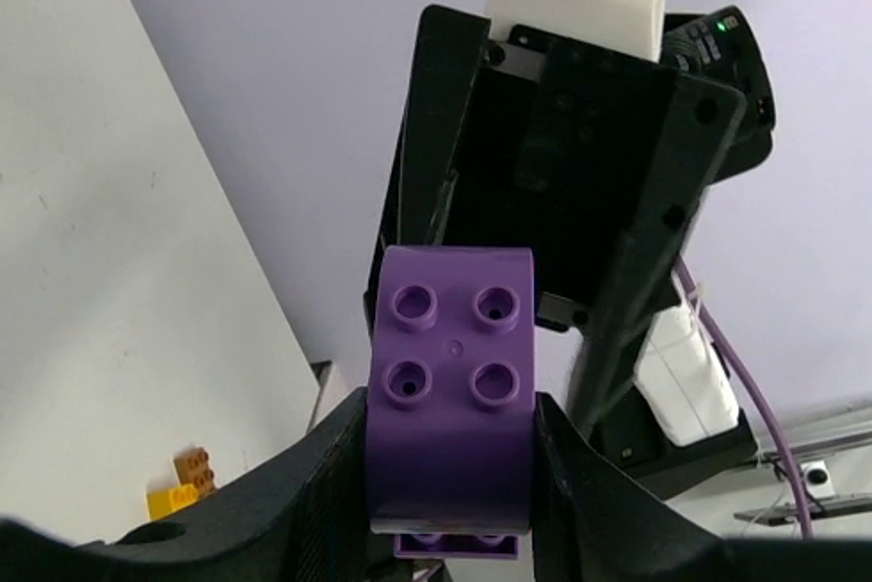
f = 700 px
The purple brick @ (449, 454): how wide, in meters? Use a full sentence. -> The width across the purple brick @ (449, 454) works out to 0.030 m.
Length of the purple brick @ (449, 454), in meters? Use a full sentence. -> In real life, the purple brick @ (449, 454) is about 0.054 m long.
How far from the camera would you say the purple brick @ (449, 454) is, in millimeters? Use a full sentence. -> The camera is separated from the purple brick @ (449, 454) by 124 mm.
